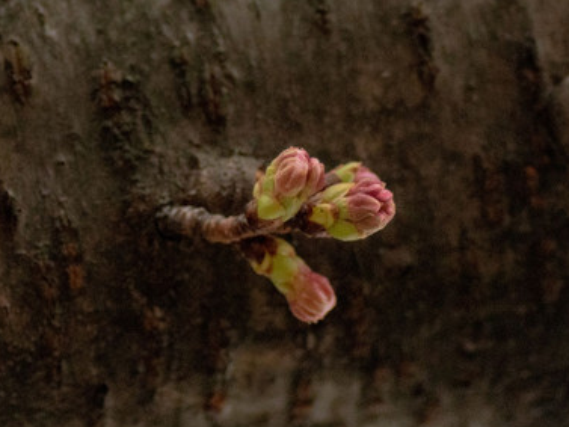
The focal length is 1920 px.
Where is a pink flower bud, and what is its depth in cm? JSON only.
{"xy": [292, 278], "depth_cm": 23.5}
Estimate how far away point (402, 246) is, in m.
0.26
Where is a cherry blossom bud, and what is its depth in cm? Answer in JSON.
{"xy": [353, 207], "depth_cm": 22.5}
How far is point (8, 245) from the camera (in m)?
0.24
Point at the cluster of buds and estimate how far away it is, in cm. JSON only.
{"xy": [295, 211], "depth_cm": 22.7}
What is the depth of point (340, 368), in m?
0.26
